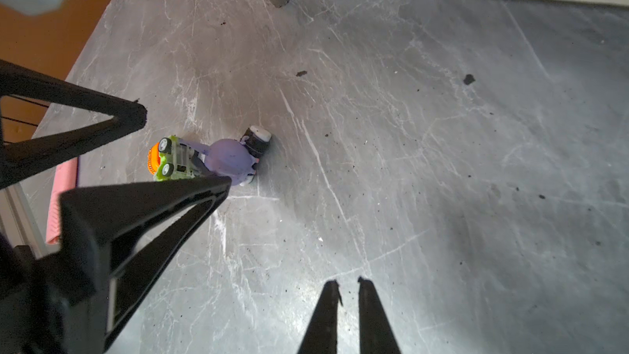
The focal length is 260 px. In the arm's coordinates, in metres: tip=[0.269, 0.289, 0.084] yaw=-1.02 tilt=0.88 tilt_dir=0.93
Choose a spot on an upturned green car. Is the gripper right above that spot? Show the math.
Upturned green car: at (166, 158)
Going straight down, the gripper lands at: (393, 271)
Error right in the picture ≈ -0.186 m
Error up in the picture ≈ 0.080 m
Picture right, in the arm's axes = (cos(yaw), sin(yaw)) = (cos(-1.02), sin(-1.02)) = (0.523, -0.852)
Picture up, in the arm's axes = (-sin(yaw), cos(yaw)) = (0.852, 0.523)
Move = error right × picture right + error up × picture up = -0.186 × (0.523, -0.852) + 0.080 × (0.852, 0.523) = (-0.029, 0.200) m
New position = tip + move = (0.269, 0.289) + (-0.029, 0.200) = (0.240, 0.489) m
Distance to move = √((-0.029)² + 0.200²) = 0.202 m
Lined up (within 0.02 m)? 0.202 ≥ 0.02, so no
